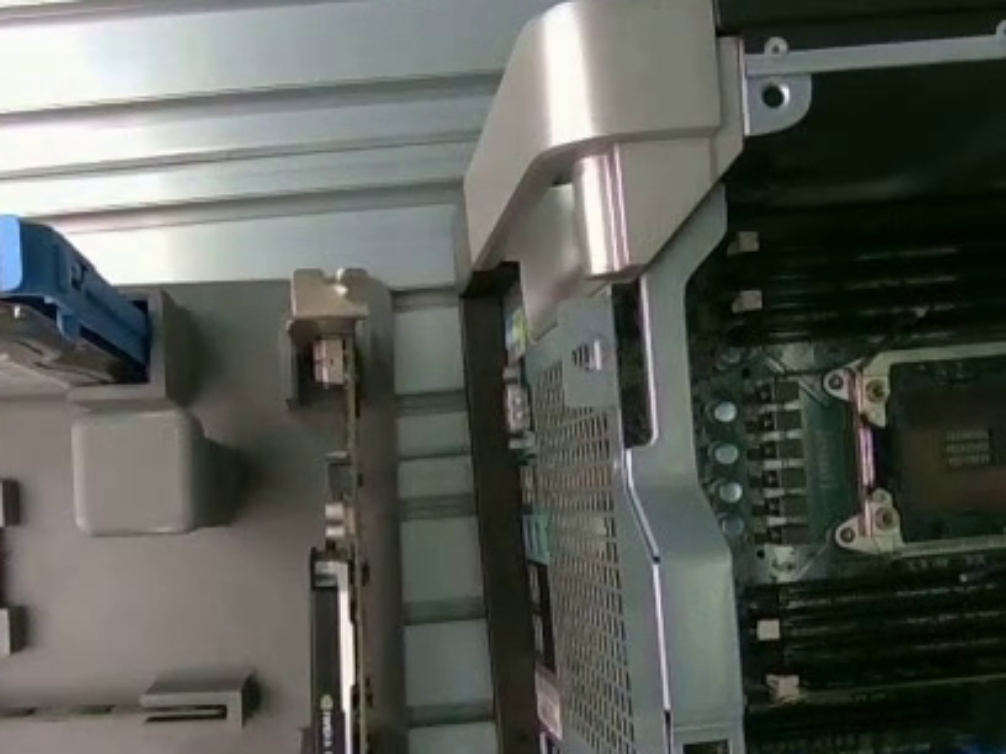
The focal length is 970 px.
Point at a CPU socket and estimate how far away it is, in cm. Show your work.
Position in the image: (970, 432)
Opposite edges: (953, 349), (966, 549)
Apparent size = sqrt((966 - 953)**2 + (549 - 349)**2) = 200 px
Actual size ~ 7.3 cm
Depth = focal length * actual size / apparent size = 970 * 7.3 / 200 = 35.4 cm
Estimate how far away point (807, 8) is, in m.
0.199
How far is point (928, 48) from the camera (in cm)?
20.2
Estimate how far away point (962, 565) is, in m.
0.355
